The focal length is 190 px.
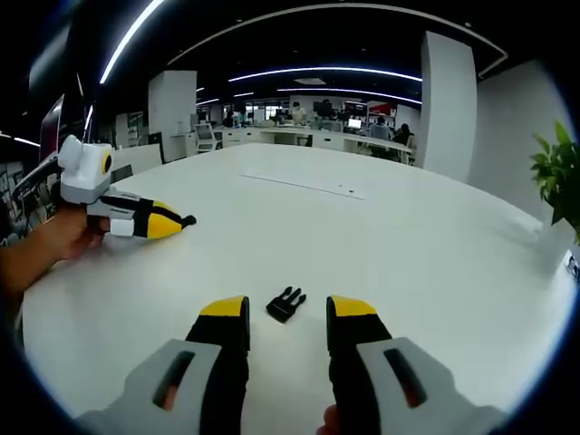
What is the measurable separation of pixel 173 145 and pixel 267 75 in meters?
3.192

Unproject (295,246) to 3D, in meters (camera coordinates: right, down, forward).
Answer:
(0.008, 0.034, 0.218)

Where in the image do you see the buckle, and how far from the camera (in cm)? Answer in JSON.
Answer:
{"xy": [285, 304], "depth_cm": 14.1}

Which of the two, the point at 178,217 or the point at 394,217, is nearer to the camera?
the point at 178,217

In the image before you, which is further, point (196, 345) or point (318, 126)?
point (318, 126)

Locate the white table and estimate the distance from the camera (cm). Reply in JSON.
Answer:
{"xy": [408, 254], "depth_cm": 20.7}

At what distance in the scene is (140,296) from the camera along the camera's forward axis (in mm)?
130

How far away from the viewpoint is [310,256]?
204 millimetres

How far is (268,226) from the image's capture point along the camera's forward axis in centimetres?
25.7

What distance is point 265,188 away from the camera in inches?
15.22

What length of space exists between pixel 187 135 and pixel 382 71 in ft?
14.782

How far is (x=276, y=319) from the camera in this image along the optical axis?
134 millimetres

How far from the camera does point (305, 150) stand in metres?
0.899

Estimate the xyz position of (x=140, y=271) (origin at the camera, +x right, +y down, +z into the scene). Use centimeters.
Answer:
(-16.4, 6.0, 15.8)

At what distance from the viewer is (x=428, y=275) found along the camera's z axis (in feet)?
0.558

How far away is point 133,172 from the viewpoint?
1509mm

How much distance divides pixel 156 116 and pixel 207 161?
14.704 ft

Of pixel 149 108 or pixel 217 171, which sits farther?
pixel 149 108

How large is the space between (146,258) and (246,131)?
291.6cm
